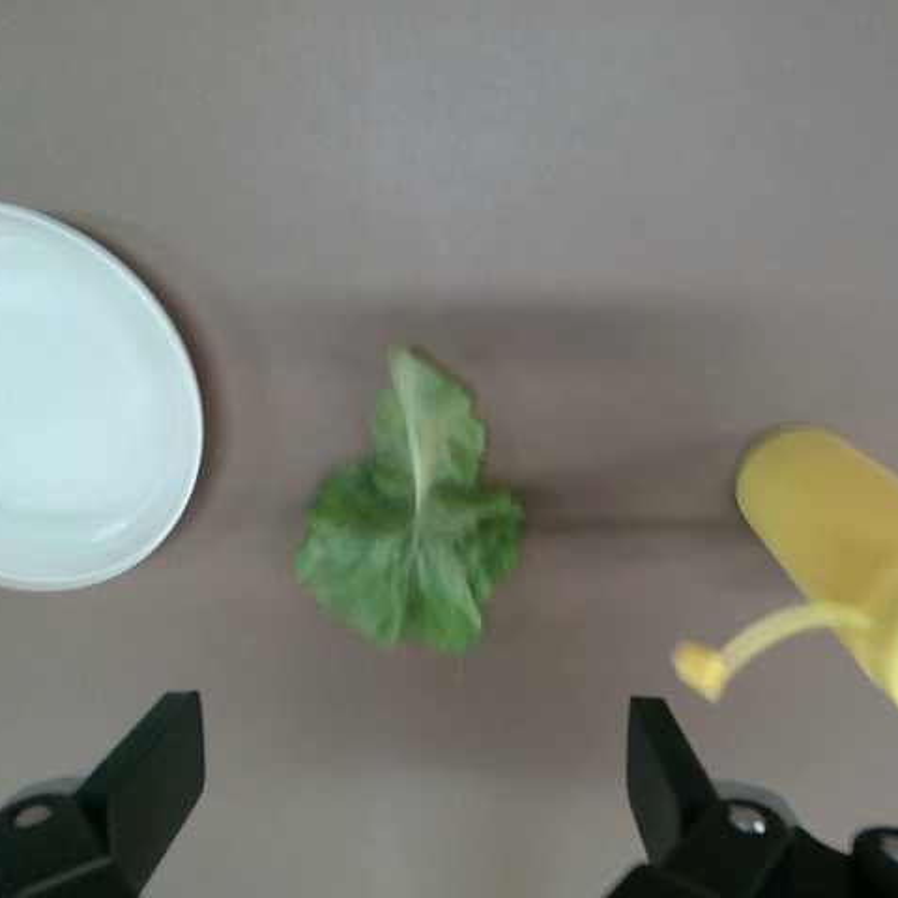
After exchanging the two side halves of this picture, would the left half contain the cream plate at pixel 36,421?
no

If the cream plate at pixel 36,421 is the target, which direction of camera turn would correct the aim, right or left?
left

